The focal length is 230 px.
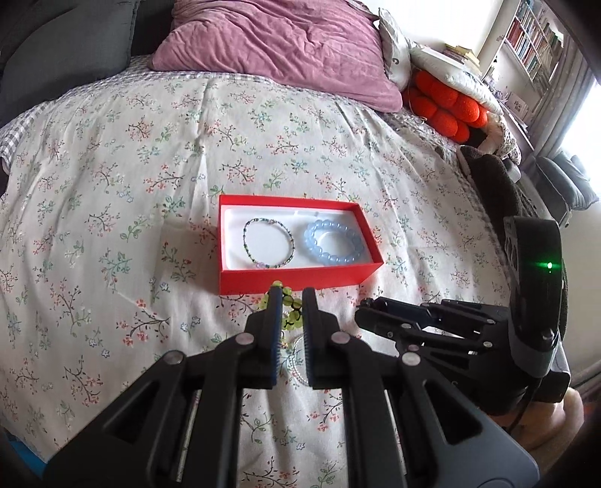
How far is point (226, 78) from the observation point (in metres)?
0.439

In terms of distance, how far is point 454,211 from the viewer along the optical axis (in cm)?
44.0

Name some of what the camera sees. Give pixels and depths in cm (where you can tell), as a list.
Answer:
- mauve pillow (278, 41): 47.8 cm
- green bead bracelet (288, 302)
- chunky pale blue bead bracelet (331, 242)
- orange cushion (446, 105): 64.5 cm
- thin multicoloured bead bracelet (268, 242)
- red box (296, 280): 23.3 cm

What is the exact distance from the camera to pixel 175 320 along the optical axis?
0.651 feet

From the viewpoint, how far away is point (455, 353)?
0.095m

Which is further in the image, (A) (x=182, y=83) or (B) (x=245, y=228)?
(A) (x=182, y=83)

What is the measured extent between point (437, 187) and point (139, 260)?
609 millimetres

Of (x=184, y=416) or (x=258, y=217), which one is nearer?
(x=184, y=416)

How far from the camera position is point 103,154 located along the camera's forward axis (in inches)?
10.99

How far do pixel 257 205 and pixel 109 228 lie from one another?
191mm

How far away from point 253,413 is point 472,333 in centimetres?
20.5

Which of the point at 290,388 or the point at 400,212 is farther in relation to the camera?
the point at 400,212

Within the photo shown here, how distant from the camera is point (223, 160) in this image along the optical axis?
1.094ft

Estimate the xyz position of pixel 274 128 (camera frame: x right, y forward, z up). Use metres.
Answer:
(-0.031, 0.397, 0.202)

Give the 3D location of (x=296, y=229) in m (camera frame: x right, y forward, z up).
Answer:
(0.007, 0.268, 0.008)

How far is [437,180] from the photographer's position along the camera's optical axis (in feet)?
1.593

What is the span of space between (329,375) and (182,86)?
533mm

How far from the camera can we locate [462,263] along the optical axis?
36.2 cm
